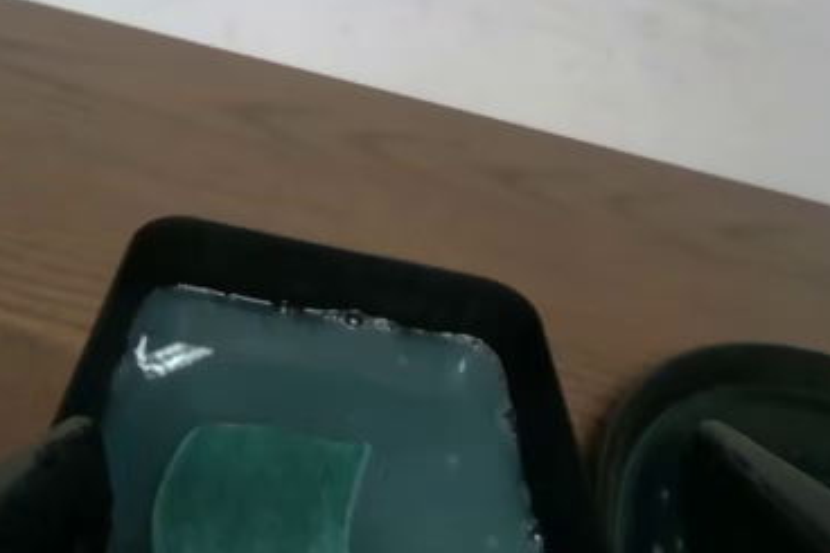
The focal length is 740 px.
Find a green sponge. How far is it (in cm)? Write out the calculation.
Position in the image: (262, 481)
Edge pixels: (154, 515), (350, 515)
Size in pixels = 350 - 154 = 196 px
Actual size ≈ 6.2 cm
Depth = focal length * actual size / size in pixels = 740 * 6.2 / 196 = 23.4 cm
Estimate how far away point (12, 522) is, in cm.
7.3
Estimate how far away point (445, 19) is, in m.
0.59
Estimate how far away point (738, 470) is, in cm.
8.2
